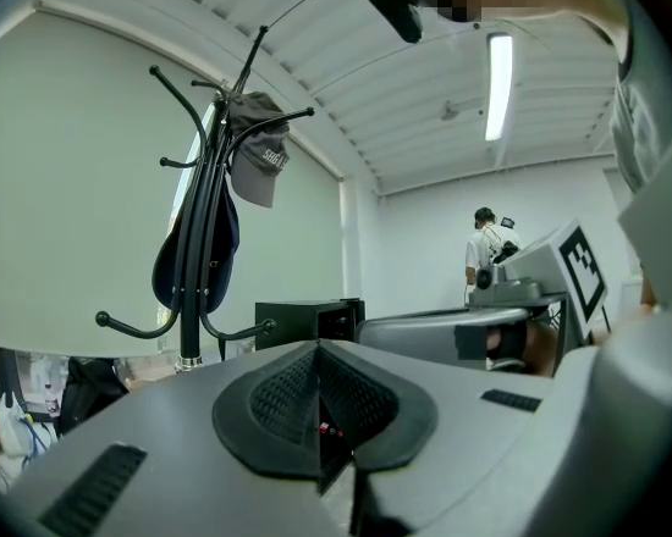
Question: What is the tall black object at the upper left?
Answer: It is a coat rack with curved arms.

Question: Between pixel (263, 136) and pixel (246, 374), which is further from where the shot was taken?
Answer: pixel (263, 136)

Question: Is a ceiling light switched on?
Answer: Yes, it is on.

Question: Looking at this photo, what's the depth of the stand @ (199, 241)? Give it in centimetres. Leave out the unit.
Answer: 25.4

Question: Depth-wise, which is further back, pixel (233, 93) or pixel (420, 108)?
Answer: pixel (420, 108)

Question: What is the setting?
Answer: An indoor room with white walls

